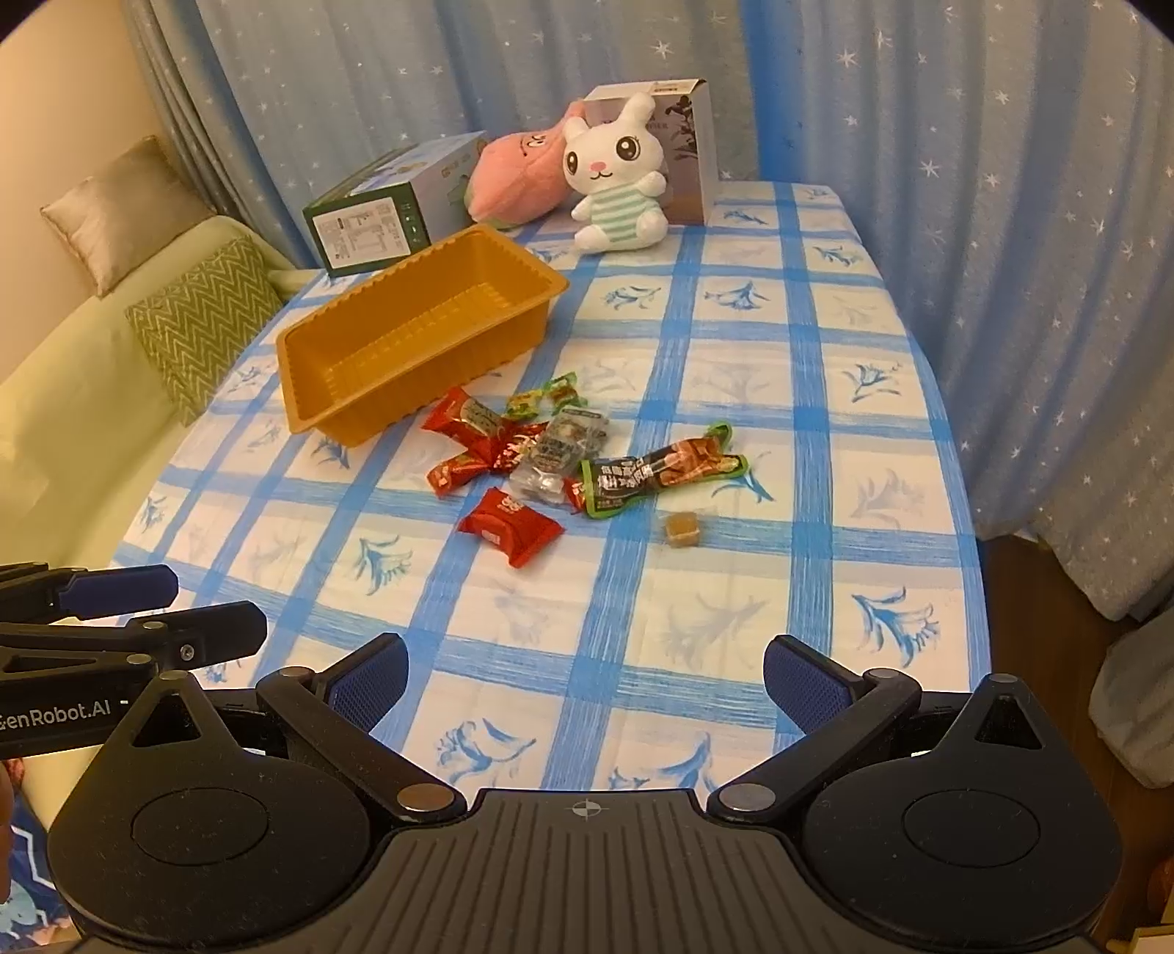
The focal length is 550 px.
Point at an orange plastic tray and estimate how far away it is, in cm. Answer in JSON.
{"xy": [458, 310], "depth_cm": 57.8}
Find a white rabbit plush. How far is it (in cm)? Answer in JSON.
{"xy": [613, 160], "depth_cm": 51.8}
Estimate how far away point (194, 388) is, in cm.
112.8
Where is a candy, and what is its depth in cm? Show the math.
Position in the image: (519, 531)
Endpoints: (477, 504), (541, 549)
Size in pixels = sqrt((541 - 477)^2 + (549 - 504)^2) = 78 px
Physical size ≈ 5.3 cm
Depth = focal length * physical size / size in pixels = 550 * 5.3 / 78 = 37.4 cm
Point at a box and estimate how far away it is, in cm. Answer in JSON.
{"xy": [401, 203], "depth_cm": 62.0}
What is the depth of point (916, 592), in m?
0.294
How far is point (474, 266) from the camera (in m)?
0.584
